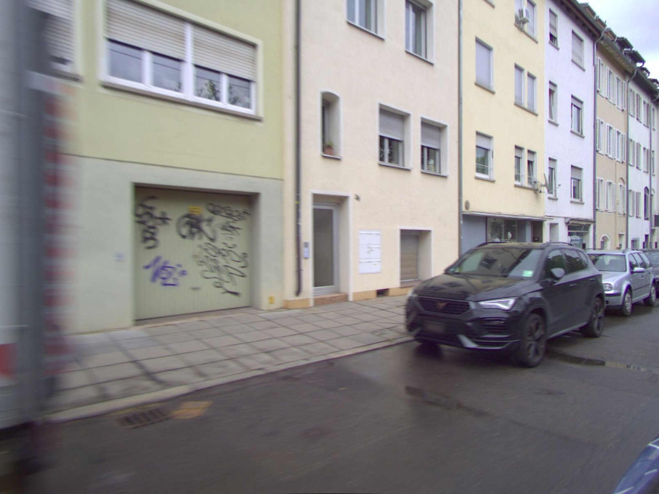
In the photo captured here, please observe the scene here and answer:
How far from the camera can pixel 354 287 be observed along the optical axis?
31.7ft

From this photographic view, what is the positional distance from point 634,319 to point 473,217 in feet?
18.9

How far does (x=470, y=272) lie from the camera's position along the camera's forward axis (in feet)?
21.0

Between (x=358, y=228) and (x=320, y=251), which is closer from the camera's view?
(x=358, y=228)

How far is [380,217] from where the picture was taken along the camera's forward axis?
33.8ft

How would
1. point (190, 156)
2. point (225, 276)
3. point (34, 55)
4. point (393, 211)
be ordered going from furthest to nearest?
point (393, 211) > point (225, 276) > point (190, 156) > point (34, 55)

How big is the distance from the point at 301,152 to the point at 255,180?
1239 millimetres

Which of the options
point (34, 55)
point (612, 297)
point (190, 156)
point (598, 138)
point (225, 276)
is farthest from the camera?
point (598, 138)

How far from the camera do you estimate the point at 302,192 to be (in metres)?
8.72

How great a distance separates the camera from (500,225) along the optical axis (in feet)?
52.5

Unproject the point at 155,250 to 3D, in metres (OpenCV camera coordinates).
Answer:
(-3.07, 0.06, 7.25)

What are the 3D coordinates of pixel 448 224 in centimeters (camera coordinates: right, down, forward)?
(356, -65, 1224)

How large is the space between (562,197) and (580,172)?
119 inches

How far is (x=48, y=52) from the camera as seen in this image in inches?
61.9

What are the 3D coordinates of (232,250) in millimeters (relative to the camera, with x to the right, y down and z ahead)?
(-1940, 65, 8222)

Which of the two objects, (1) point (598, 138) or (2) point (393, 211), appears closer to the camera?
(2) point (393, 211)

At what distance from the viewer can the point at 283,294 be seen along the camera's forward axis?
8.56 metres

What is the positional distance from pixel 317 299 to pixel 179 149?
4.07 m

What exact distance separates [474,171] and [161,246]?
10.3m

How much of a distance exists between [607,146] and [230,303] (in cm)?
2411

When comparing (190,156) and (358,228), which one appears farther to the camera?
(358,228)

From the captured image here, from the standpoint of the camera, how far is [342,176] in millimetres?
9424

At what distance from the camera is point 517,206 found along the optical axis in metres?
15.7
